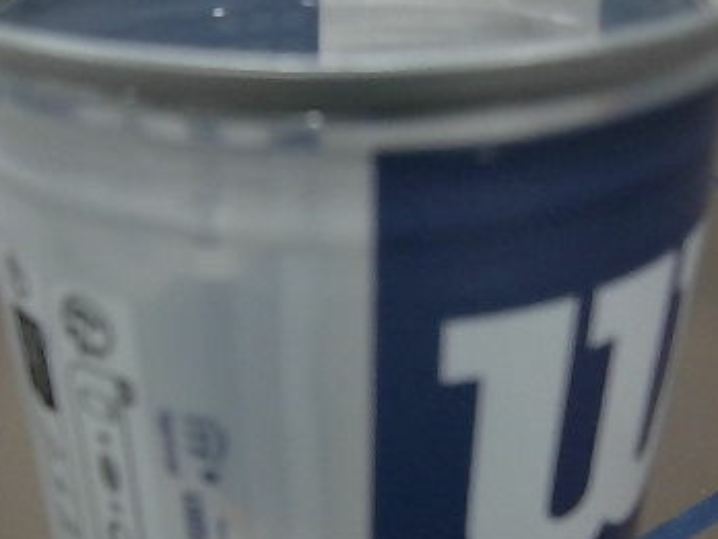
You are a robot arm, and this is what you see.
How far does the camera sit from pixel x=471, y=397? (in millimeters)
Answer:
It's roughly 75 mm from the lens.
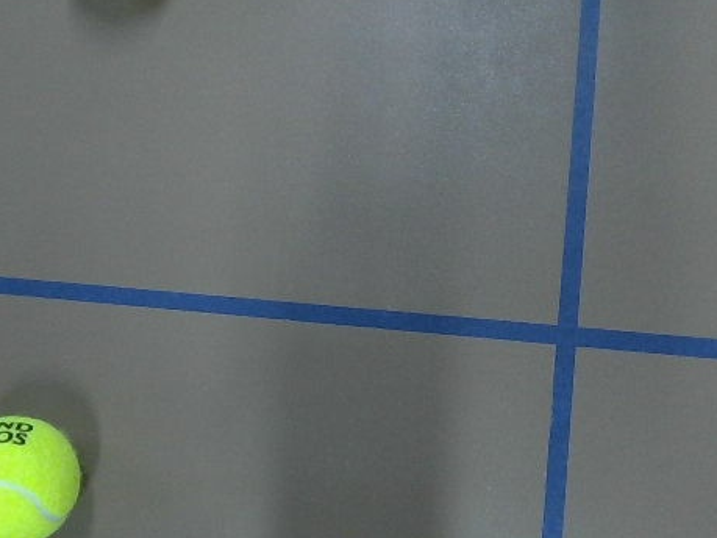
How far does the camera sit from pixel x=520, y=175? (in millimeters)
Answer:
It's roughly 388 mm from the lens.
